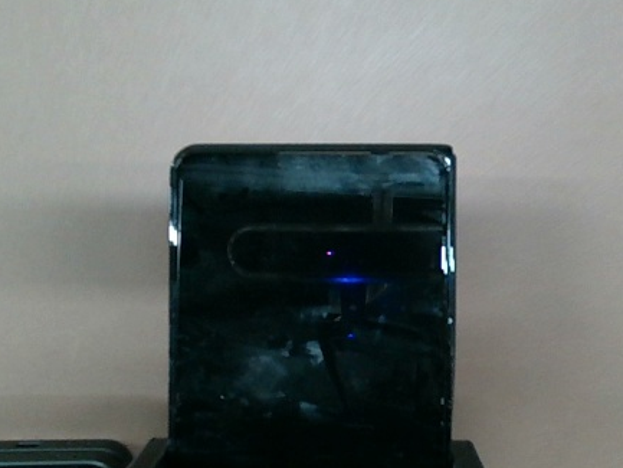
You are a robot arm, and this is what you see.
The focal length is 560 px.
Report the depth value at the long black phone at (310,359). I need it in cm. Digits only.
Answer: 12.6
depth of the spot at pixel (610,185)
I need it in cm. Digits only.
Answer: 18.9
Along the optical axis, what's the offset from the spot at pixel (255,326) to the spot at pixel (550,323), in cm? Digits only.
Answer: 7.0
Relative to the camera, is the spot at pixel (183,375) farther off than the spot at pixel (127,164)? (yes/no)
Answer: no
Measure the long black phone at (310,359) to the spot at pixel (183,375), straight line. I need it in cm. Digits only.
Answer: 2.9
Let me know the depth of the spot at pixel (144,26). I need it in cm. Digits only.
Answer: 18.4
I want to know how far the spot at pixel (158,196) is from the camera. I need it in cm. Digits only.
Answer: 19.3
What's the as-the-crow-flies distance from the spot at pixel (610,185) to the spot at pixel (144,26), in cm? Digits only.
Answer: 16.6
